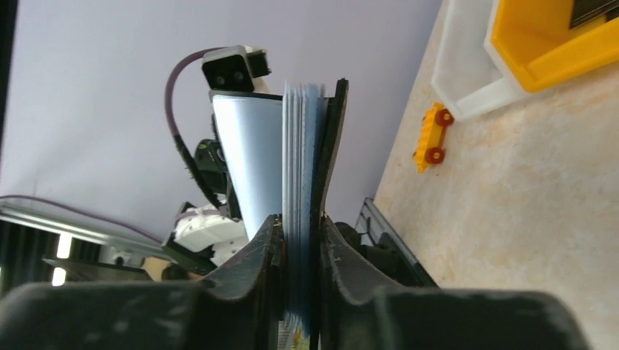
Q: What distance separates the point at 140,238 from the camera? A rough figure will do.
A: 838 mm
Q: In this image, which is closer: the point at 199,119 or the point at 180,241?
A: the point at 180,241
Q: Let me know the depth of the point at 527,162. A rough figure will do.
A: 326 mm
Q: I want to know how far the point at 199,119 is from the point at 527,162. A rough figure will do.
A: 684 mm
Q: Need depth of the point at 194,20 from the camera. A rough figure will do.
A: 729 mm
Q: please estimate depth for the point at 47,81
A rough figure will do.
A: 746 mm
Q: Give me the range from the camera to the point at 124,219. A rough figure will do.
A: 830 mm
